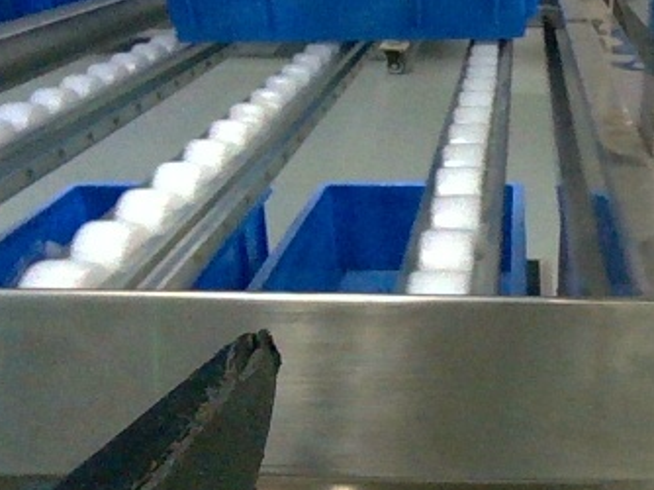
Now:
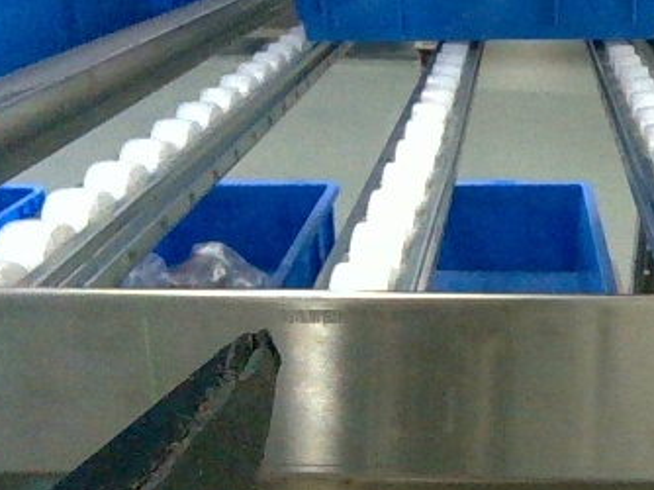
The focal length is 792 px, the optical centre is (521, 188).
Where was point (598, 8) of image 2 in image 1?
[460, 8]
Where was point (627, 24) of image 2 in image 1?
[491, 24]
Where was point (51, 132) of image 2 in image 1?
out of view
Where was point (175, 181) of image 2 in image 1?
out of view
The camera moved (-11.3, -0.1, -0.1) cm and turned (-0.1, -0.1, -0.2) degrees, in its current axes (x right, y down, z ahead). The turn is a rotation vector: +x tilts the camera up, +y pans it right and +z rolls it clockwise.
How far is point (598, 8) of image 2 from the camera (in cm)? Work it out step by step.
In image 1: (460, 8)
Lens distortion: small
Corrected for the turn = (460, 8) rotated by (0.1, 0.1, 0.2) degrees = (462, 6)
Parallax in x = 462 - 598 = -136 px
Pixels from centre = 462 - 521 = -59 px
Depth = (focal length * move right - pixels from centre * move ahead) / parallax = (792 * (-11.3) - (-59) * (-0.1)) / (-136) = (-8949.6 - 5.9) / (-136) = -8955.5 / (-136) = 65.8 cm
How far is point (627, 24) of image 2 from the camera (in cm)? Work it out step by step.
In image 1: (491, 24)
Lens distortion: small
Corrected for the turn = (491, 24) rotated by (0.1, 0.1, 0.2) degrees = (493, 22)
Parallax in x = 493 - 627 = -134 px
Pixels from centre = 493 - 521 = -28 px
Depth = (focal length * move right - pixels from centre * move ahead) / parallax = (792 * (-11.3) - (-28) * (-0.1)) / (-134) = (-8949.6 - 2.8) / (-134) = -8952.4 / (-134) = 66.8 cm
